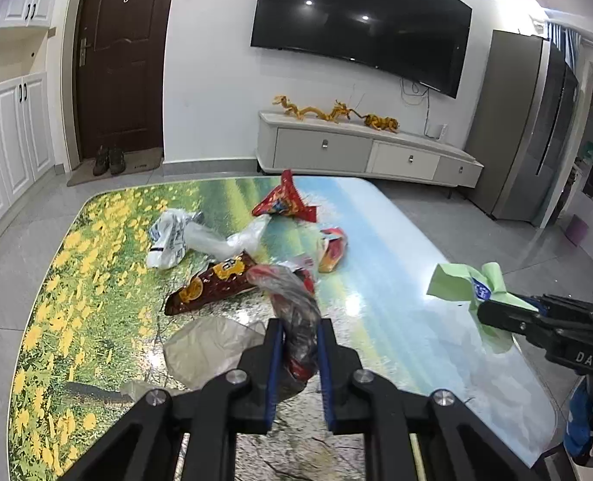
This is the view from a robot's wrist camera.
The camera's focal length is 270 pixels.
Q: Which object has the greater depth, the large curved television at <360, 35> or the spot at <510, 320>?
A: The large curved television at <360, 35>.
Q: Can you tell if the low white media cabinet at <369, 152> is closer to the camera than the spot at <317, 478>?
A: No.
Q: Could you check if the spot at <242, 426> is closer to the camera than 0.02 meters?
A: No.
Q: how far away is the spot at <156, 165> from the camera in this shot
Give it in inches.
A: 64.8 inches.
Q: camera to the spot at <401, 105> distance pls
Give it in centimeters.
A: 163.8 centimeters.
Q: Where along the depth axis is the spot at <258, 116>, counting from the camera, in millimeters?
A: 1492 millimeters.
